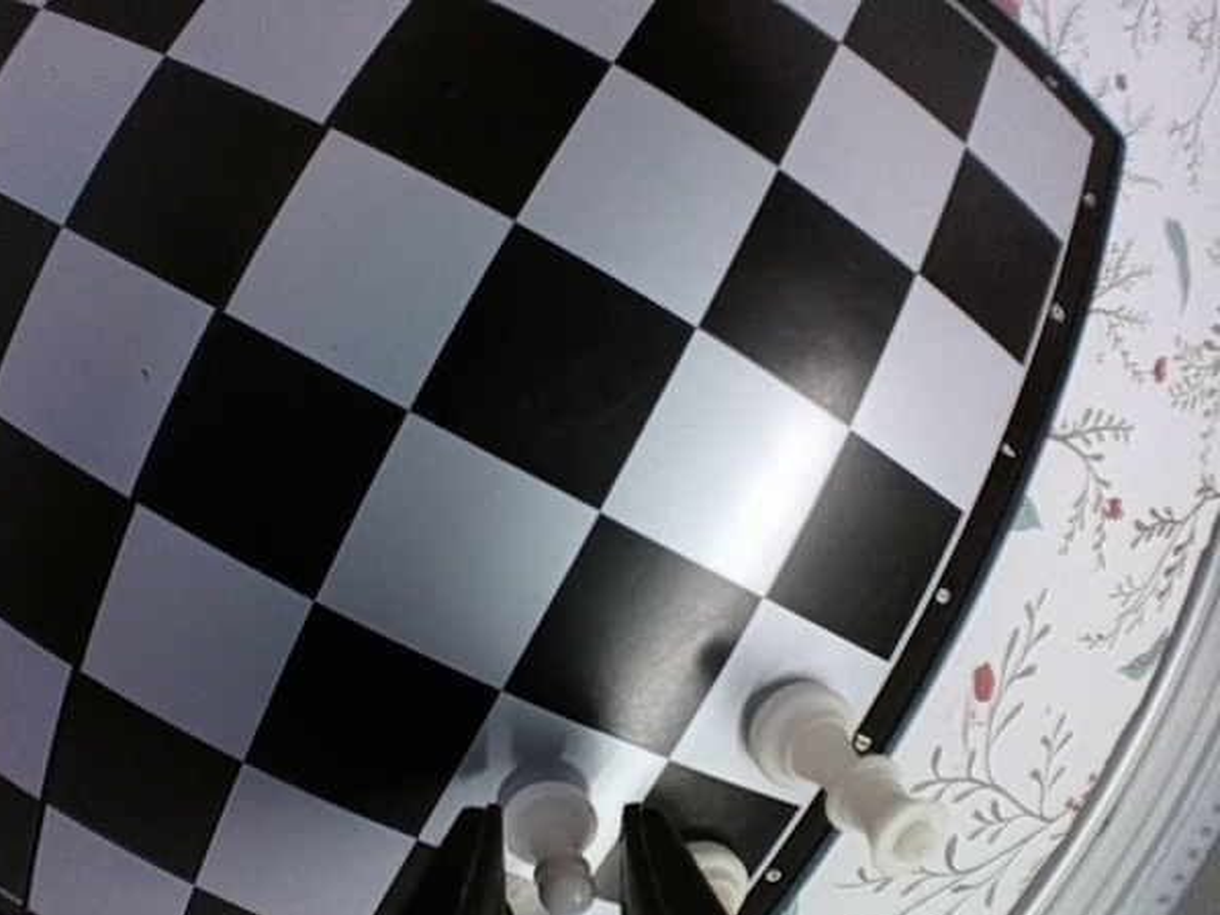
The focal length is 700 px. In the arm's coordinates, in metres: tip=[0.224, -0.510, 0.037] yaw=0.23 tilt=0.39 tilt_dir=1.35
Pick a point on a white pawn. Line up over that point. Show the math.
White pawn: pixel (552, 815)
Where the gripper would land: (563, 833)
Gap right in the picture ≈ 0.000 m
Gap up in the picture ≈ -0.001 m
Picture right, in the arm's axes = (cos(yaw), sin(yaw)) = (cos(0.23), sin(0.23)) = (0.974, 0.228)
Picture up, in the arm's axes = (-sin(yaw), cos(yaw)) = (-0.228, 0.974)
Move = gap right · picture right + gap up · picture up = 0.000 · (0.974, 0.228) + (-0.001) · (-0.228, 0.974) = (0.000, -0.001) m
New position = tip + move = (0.224, -0.510) + (0.000, -0.001) = (0.224, -0.511) m
Distance to move = √(0.000² + (-0.001)²) = 0.001 m
Lined up before the move (within 0.02 m)? 0.001 < 0.02, so yes
